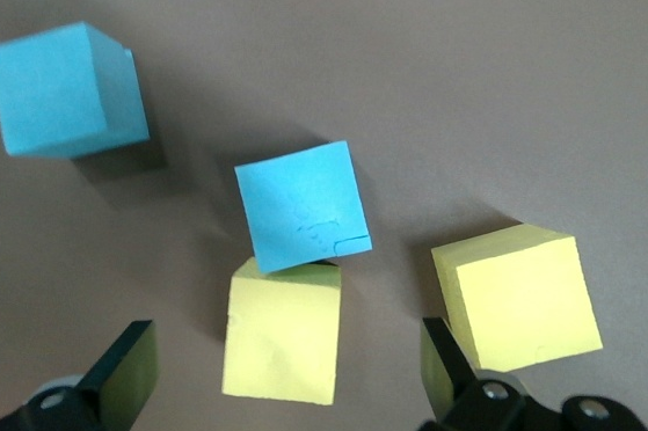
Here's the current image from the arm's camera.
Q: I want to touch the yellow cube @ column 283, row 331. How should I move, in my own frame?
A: 0.7 cm left / 3.8 cm down / 6.8 cm forward
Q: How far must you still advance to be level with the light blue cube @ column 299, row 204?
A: 7.8 cm
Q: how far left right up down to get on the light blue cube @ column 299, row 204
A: 0.1 cm right / 2.8 cm up
